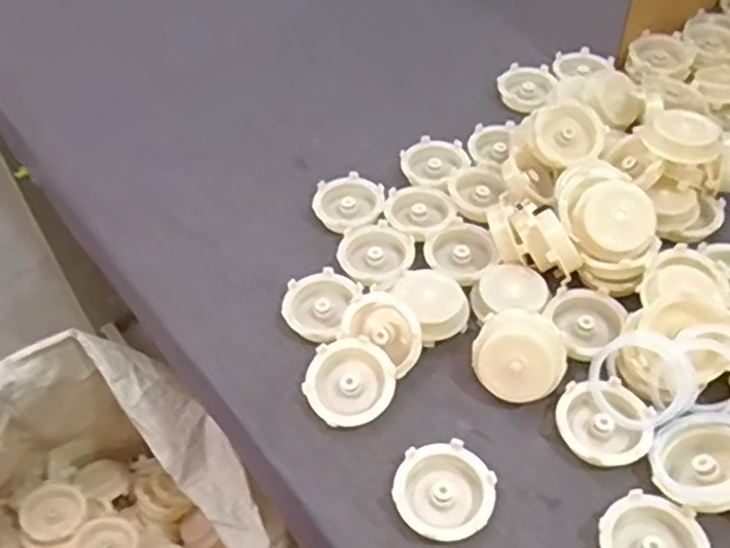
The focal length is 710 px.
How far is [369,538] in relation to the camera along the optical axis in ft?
1.367

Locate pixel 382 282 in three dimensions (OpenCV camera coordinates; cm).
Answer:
(1.3, 0.7, 52.7)

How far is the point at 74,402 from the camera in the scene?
65.7 cm

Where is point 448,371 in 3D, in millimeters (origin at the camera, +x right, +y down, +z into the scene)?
(58, 68, 492)

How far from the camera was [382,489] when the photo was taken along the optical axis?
1.430ft

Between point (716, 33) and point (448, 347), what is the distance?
44.7 centimetres

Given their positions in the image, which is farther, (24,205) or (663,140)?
(24,205)

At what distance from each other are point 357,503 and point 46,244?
1.191 m

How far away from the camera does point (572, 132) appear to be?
58.5cm

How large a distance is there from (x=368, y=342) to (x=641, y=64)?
42.3 cm

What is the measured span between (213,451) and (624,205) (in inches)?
15.77

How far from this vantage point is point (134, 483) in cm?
73.8

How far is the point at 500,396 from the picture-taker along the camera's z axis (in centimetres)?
46.2

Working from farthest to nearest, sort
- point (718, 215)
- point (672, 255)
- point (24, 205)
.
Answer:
point (24, 205) > point (718, 215) > point (672, 255)

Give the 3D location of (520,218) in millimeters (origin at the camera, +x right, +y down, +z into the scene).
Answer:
(114, -40, 520)

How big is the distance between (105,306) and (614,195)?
117.0cm

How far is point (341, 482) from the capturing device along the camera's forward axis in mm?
440

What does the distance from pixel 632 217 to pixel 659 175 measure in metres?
0.065

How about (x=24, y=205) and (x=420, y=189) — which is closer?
(x=420, y=189)

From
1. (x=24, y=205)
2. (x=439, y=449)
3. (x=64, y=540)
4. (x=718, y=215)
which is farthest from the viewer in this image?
(x=24, y=205)

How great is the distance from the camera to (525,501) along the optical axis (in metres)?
0.430

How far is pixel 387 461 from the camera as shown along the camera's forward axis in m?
0.450

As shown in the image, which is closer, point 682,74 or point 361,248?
point 361,248
